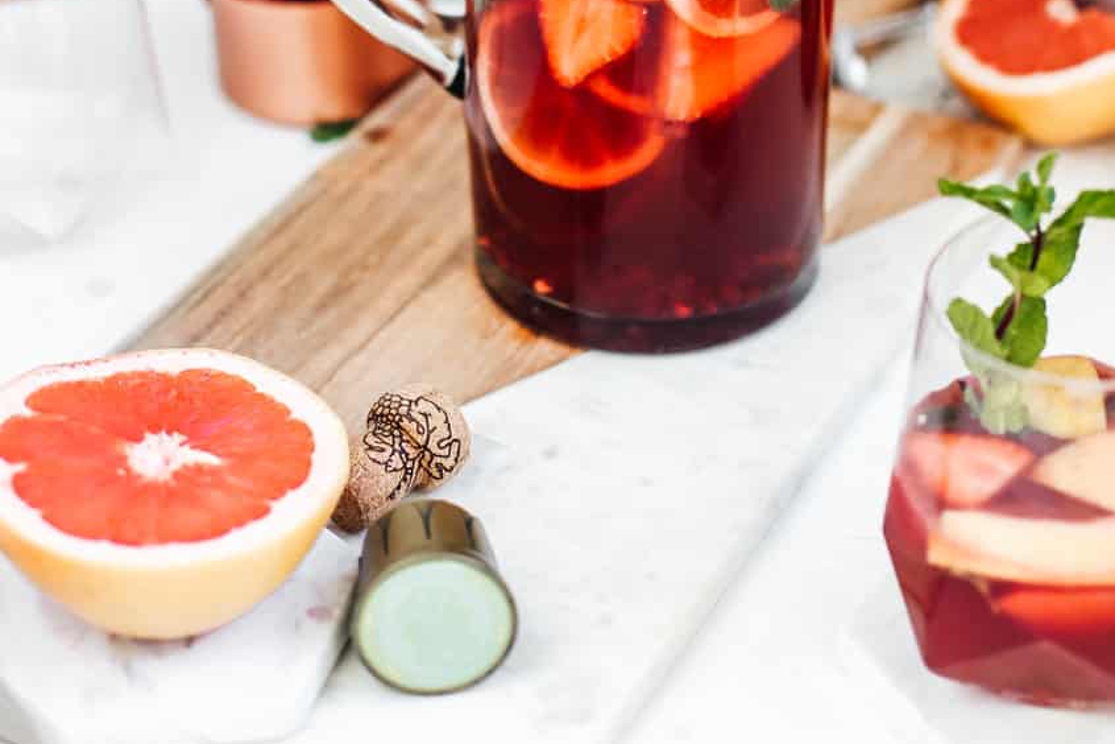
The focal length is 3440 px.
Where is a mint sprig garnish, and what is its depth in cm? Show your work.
Position in the image: (1022, 279)
Opposite edges: (985, 425), (1056, 152)
Size in the image = √((1056 − 985)² + (425 − 152)²) = 282 px
Physical size ≈ 8.0 cm
Distance = focal length × physical size / size in the image = 3440 × 8.0 / 282 = 97.6 cm
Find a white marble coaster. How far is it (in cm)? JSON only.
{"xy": [1041, 734], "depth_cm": 96.7}
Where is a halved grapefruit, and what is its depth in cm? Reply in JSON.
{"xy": [1053, 57], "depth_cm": 125.9}
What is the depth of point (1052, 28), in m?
1.273
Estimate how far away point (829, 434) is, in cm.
109.5
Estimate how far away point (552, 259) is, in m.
1.121
